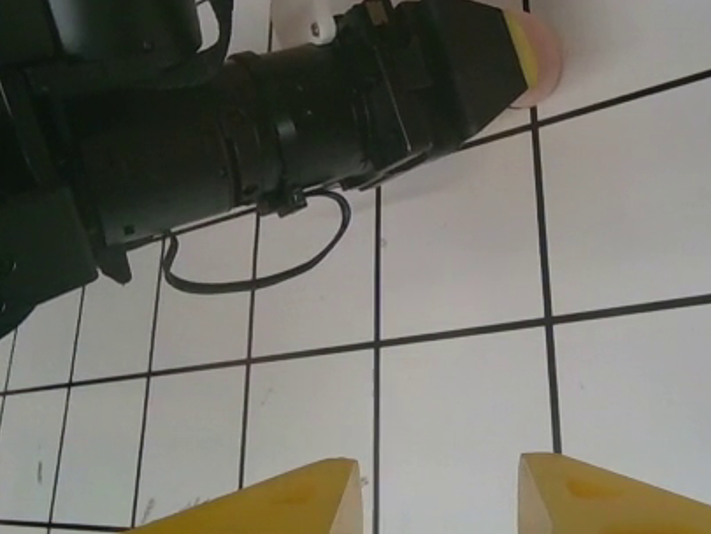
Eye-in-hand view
1. From the camera's point of view, is point (480,526) more than 500 millimetres away? (yes/no)
No.
2. What's the depth of point (588,165) in this frame?
That's 317 millimetres.
3. How far does the camera sit from point (158,208)?
I'd say 233 millimetres.
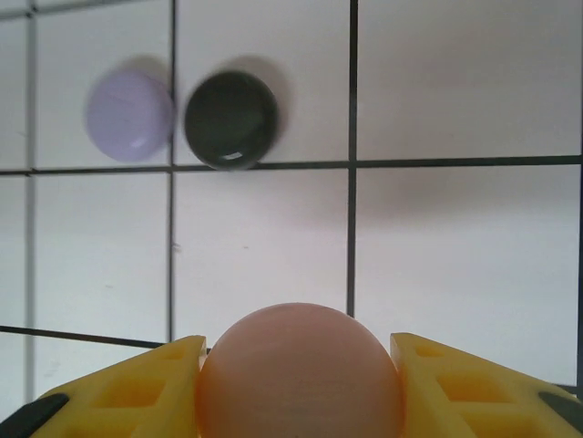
4. From the camera's point of view, is point (404,174) more than 120 millimetres away? (yes/no)
Yes.
5. What's the depth of point (52,51) in this frame?
That's 220 millimetres.
6. How far does the camera sit from point (73,356)?
I'd say 217 millimetres.
